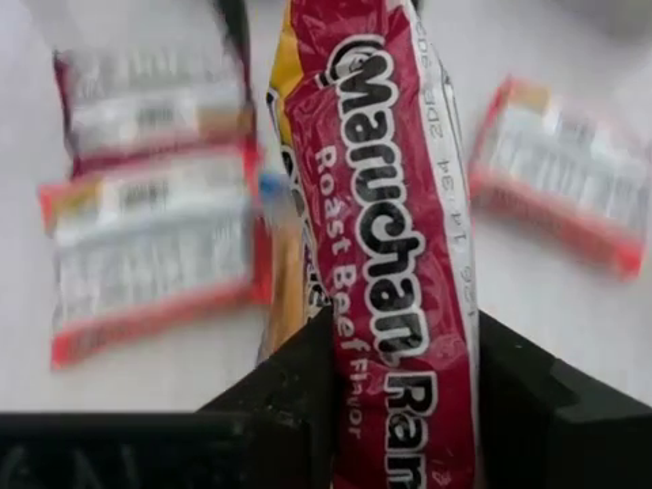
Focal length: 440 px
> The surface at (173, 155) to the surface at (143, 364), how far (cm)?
13.3
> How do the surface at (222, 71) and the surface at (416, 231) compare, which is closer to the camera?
surface at (416, 231)
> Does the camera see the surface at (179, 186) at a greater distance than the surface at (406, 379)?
Yes
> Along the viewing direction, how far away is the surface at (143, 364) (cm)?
26.4
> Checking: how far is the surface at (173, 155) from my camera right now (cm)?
29.2
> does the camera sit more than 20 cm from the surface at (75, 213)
Yes
